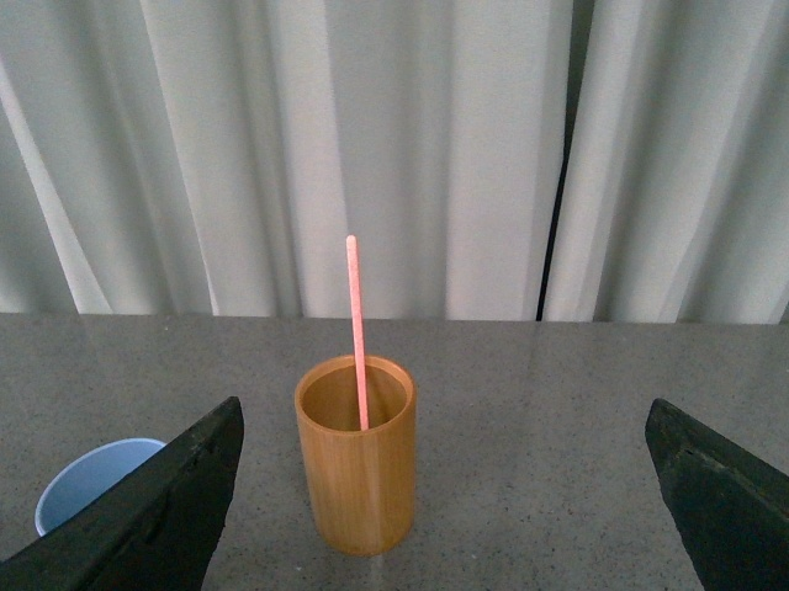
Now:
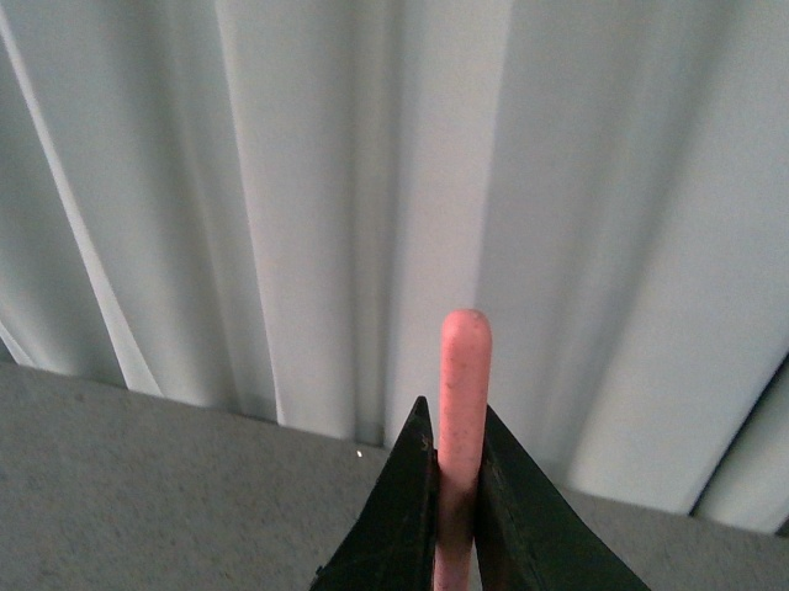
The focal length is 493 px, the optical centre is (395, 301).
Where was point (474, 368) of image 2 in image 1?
moved
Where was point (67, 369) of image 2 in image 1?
[21, 308]
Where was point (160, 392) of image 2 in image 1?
[109, 307]
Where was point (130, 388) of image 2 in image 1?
[80, 311]
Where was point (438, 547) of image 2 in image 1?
on the gripper
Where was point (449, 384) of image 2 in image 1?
moved
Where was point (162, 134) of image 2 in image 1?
[96, 73]
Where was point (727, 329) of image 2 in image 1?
[505, 154]
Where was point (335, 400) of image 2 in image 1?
[257, 281]
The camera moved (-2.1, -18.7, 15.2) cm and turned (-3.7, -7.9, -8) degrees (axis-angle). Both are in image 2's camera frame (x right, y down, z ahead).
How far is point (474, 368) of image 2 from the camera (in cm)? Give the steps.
In image 1: it moved, so can't triangulate
Estimated depth ≈ 7.7 cm
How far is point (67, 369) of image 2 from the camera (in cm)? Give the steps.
In image 1: (21, 308)
Lens distortion: small
Corrected for the turn = (21, 308) rotated by (3.7, 7.9, 8) degrees = (122, 234)
Parallax in y = 234 - 369 = -135 px
Pixels from centre = 234 - 301 = -67 px
Depth = (focal length × move down - pixels from centre × move ahead) / parallax = (493 × (-18.7) - (-67) × 15.2) / (-135) = (-9219.1 - (-1018.4)) / (-135) = -8200.7 / (-135) = 60.7 cm
